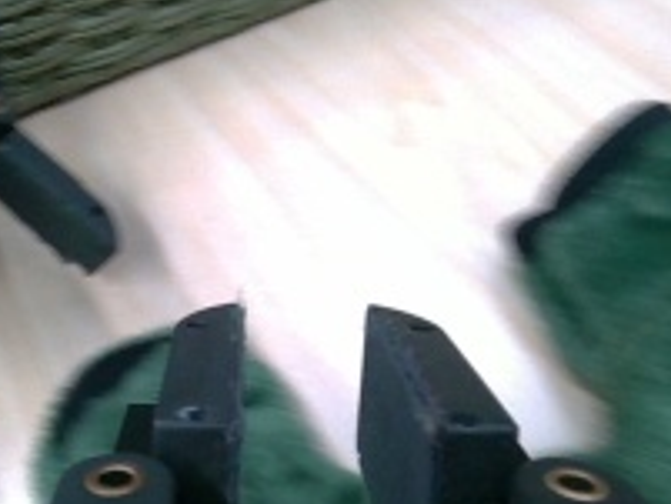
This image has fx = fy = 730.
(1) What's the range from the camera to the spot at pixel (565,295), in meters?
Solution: 0.179 metres
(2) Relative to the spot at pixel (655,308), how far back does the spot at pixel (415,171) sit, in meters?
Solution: 0.078 metres
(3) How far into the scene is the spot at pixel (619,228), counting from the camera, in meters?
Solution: 0.171 metres
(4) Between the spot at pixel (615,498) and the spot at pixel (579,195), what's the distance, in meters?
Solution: 0.118 metres
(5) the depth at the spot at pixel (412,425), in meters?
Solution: 0.081 metres
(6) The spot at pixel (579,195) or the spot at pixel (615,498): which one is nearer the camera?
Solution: The spot at pixel (615,498)
